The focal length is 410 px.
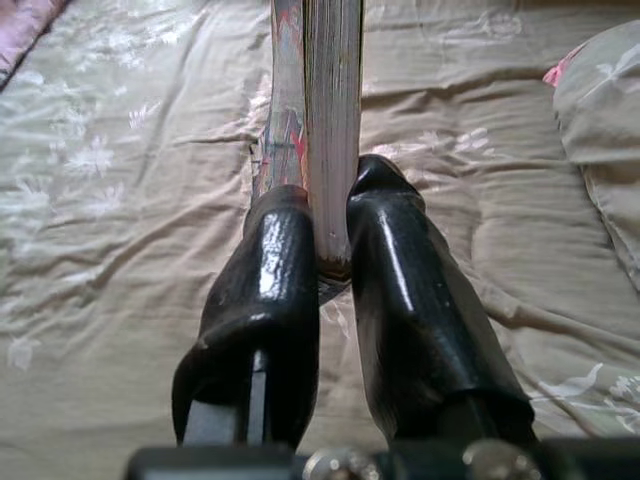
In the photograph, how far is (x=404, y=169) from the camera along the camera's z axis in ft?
1.68

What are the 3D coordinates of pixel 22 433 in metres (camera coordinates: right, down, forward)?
(-0.277, 0.187, 0.379)

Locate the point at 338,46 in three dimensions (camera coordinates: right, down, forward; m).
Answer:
(0.004, -0.035, 0.073)

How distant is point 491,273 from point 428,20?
501 millimetres

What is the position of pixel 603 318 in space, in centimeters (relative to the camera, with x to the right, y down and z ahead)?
(26.5, 7.6, 36.3)

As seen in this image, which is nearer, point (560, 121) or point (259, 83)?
point (560, 121)

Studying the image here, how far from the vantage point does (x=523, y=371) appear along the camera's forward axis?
0.35m

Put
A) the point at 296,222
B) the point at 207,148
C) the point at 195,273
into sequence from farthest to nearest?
the point at 207,148 > the point at 195,273 > the point at 296,222

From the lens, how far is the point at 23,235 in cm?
52.7

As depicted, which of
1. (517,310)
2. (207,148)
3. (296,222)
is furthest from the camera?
(207,148)

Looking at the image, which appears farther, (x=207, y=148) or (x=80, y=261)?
(x=207, y=148)

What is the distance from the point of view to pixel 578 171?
46.9cm

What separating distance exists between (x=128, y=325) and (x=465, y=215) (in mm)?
396

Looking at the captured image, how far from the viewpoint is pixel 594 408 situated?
0.32 meters

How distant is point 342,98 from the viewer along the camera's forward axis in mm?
75

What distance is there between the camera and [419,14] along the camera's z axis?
706mm

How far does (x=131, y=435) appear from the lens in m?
0.36

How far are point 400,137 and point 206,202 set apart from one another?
276mm

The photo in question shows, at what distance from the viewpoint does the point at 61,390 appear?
0.40m

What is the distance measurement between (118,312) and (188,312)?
82 millimetres

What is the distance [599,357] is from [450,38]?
535mm

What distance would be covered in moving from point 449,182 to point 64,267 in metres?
0.48
